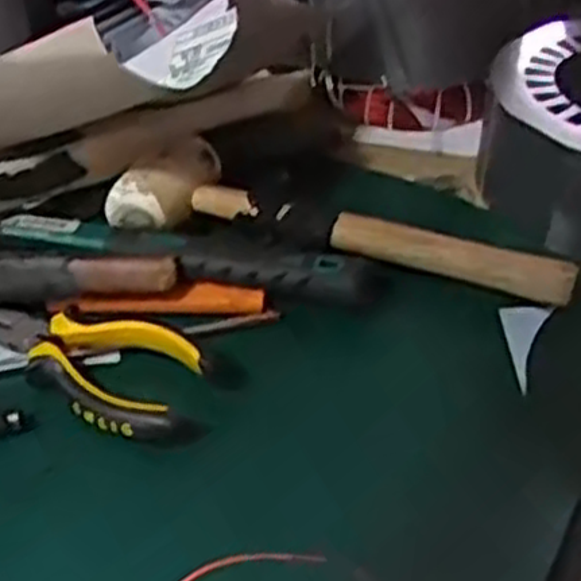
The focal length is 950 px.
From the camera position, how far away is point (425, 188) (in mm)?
604

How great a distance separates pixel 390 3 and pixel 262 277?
19.8 cm

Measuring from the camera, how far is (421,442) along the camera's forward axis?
1.618 ft

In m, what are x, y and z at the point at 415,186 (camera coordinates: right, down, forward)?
(0.080, -0.066, 0.605)

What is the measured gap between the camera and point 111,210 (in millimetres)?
535

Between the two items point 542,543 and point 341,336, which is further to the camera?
point 341,336

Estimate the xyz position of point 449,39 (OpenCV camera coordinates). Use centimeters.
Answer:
(10.4, -16.4, 61.8)

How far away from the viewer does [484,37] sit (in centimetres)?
63.2

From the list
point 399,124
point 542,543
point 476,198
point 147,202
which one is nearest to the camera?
point 542,543

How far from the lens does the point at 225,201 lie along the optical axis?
0.543 m

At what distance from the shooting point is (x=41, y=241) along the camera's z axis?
522 mm

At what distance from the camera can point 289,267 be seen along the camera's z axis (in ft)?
1.621

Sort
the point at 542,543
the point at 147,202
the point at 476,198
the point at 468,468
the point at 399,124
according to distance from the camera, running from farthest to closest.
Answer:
the point at 399,124 → the point at 476,198 → the point at 147,202 → the point at 468,468 → the point at 542,543

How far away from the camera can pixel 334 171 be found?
62.3cm

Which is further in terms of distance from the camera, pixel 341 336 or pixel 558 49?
pixel 558 49

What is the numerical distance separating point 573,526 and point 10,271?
0.995 feet

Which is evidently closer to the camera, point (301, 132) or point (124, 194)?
point (124, 194)

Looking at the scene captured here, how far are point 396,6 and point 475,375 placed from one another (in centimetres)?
23.7

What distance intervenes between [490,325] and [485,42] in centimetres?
22.9

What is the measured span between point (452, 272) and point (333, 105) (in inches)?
7.86

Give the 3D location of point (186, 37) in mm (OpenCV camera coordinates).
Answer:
(-54, -133, 499)

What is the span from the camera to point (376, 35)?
595 mm

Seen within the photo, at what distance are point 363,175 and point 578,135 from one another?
150mm
